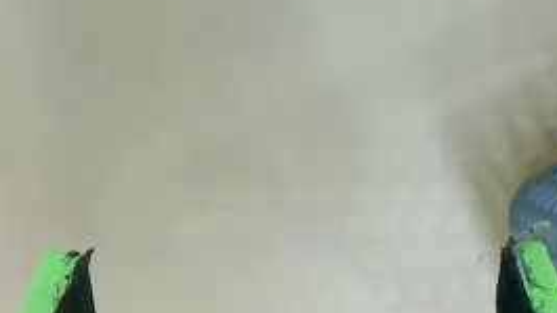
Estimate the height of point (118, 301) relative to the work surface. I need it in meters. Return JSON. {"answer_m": 0.000}
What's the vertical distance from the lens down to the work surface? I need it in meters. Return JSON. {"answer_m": 0.332}
